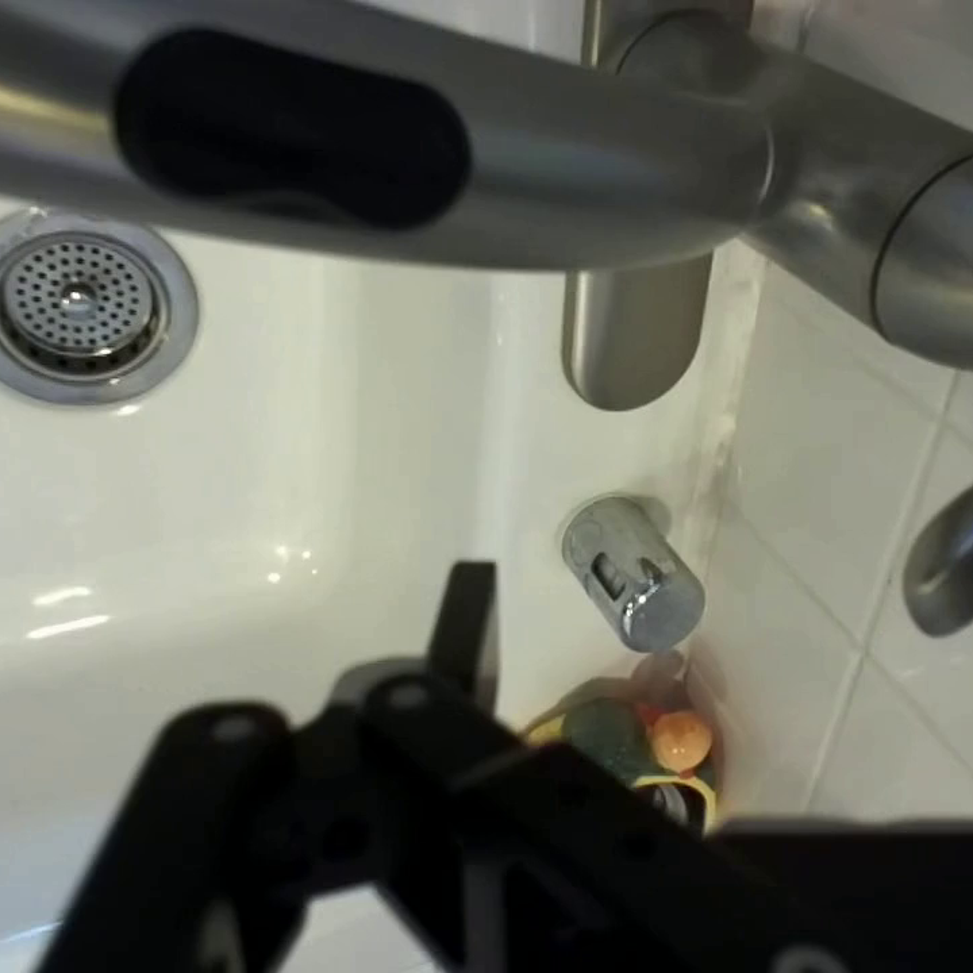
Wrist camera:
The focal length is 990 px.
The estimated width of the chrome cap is 4.3 cm.
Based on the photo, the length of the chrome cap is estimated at 7.8 cm.
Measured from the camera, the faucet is 15.3 cm away.
